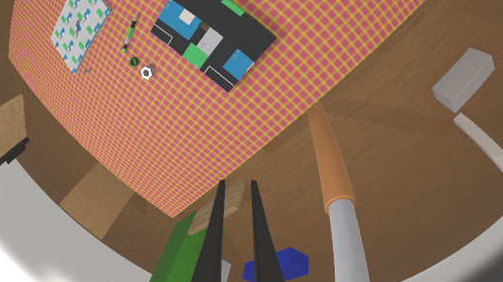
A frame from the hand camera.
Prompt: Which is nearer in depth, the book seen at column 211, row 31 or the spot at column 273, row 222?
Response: book seen at column 211, row 31

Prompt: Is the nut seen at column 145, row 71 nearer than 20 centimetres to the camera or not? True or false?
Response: False

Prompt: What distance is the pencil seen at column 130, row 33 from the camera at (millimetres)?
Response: 347

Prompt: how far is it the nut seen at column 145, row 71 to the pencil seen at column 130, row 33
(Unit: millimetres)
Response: 93

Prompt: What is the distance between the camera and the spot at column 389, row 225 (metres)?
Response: 1.633

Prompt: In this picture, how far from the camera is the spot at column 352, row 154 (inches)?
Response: 50.2

